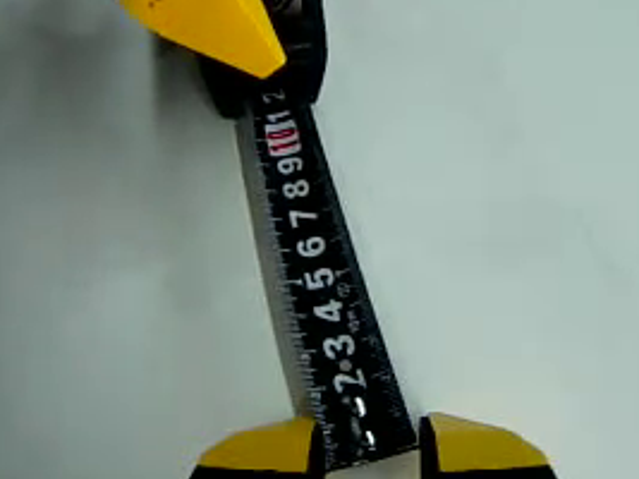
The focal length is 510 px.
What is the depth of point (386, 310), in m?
0.142
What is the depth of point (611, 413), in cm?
12.7
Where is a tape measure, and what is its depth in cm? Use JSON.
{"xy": [324, 312], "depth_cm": 12.7}
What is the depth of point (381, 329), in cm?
13.9
